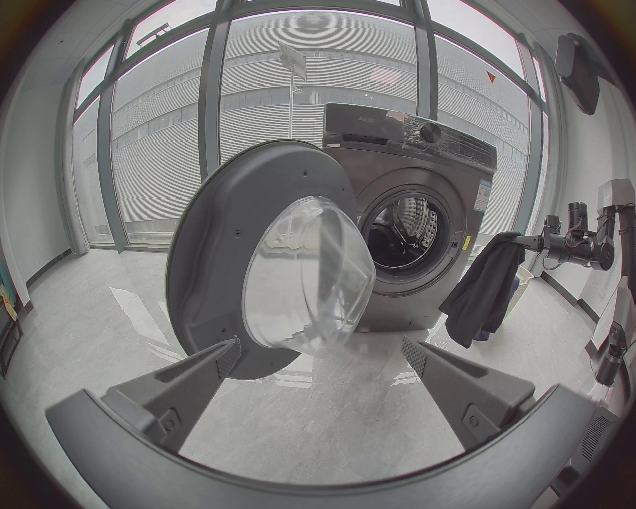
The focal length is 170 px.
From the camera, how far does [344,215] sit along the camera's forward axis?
0.314 m

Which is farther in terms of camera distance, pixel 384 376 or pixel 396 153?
pixel 384 376

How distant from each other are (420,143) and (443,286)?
21.02 inches

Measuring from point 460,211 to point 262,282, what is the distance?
62.6 centimetres

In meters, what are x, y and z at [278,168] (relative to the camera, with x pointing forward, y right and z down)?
(0.188, -0.046, -0.101)

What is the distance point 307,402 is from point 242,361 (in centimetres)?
41.6

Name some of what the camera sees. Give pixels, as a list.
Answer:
- floor (318, 424)
- dark grey garment (483, 292)
- open washing machine (424, 198)

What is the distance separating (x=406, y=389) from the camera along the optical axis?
48.7 centimetres

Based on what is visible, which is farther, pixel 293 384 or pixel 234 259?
pixel 293 384

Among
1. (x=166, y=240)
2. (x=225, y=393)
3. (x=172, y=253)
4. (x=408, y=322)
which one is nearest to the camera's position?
(x=172, y=253)

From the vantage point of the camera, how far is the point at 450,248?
0.523 meters

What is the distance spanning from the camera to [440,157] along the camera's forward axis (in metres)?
0.384

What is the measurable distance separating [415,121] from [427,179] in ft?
0.552

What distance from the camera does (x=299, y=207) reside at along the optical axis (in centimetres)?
24.0

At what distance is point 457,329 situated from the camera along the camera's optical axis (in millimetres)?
365

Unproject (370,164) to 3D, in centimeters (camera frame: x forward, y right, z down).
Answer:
(41.8, 14.1, -24.0)

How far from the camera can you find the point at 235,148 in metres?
1.029

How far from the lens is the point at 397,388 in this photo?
495 mm
